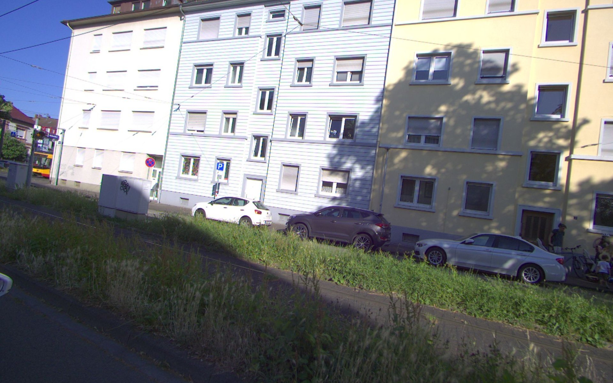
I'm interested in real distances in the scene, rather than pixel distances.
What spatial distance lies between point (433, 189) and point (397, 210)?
78.9 inches

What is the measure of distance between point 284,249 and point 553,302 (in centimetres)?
541

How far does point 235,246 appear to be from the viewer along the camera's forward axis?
800cm

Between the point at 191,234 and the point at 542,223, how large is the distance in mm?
14483

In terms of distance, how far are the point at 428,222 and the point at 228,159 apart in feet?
40.5

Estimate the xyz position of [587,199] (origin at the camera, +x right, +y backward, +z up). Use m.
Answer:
(11.59, -13.03, 0.03)

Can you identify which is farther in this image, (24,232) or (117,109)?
(117,109)

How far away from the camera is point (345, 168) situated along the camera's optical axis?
1699 centimetres

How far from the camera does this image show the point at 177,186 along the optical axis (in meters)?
21.3

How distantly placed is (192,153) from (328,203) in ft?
33.0

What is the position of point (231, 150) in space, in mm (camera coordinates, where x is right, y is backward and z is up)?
(-4794, -19855, 3009)

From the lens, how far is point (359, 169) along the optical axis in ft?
54.8

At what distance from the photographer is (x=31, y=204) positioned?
1227cm

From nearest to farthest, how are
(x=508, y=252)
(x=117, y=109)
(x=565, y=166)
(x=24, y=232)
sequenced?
1. (x=24, y=232)
2. (x=508, y=252)
3. (x=565, y=166)
4. (x=117, y=109)

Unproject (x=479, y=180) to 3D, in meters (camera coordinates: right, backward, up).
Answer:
(7.92, -14.56, 0.87)

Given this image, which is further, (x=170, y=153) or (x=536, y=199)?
(x=170, y=153)

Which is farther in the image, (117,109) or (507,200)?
(117,109)

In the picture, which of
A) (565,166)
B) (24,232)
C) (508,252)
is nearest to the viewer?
(24,232)

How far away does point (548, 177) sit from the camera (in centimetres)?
1633

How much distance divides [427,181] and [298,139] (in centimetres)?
732

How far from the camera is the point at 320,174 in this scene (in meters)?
17.6

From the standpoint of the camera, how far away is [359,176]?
54.8ft

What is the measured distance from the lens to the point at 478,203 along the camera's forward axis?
14.7 m
